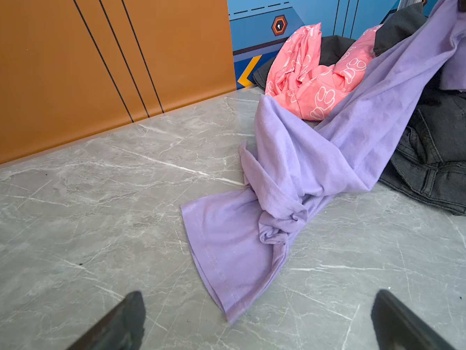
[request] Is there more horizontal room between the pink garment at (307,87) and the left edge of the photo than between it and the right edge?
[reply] yes
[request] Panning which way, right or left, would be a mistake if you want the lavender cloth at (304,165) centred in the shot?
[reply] left
